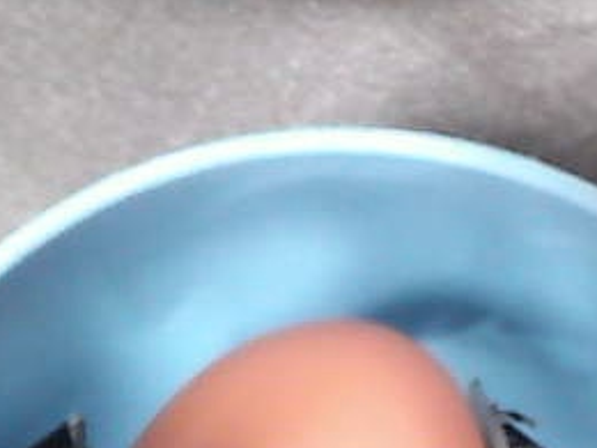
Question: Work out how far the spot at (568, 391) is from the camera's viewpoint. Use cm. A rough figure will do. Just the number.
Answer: 14

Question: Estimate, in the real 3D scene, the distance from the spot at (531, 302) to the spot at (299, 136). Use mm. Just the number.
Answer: 41

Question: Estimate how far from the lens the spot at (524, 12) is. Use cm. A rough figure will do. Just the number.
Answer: 17

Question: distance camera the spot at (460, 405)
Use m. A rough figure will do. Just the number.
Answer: 0.12

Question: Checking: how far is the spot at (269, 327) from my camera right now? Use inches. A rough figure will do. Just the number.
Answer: 6

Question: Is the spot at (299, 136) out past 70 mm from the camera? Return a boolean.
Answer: True

